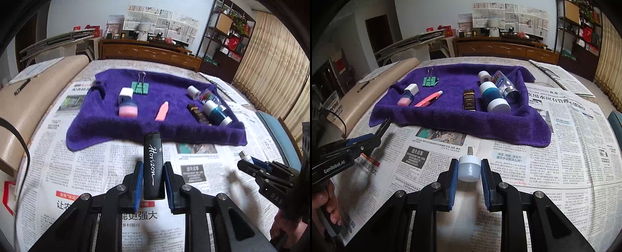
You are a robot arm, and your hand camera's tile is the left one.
Guess how far point <178, 56> is from the lens.
around 68.5in
Say how much deeper the purple towel @ <135, 120> sits than point <178, 230>.
around 2.1in
In this photo, does the black lighter @ <153, 165> lie less than 2in from the point the shot was taken from? Yes or no?
no
Which object, point <58, 114> or point <83, 74>, has more distance to the camera?
point <83, 74>
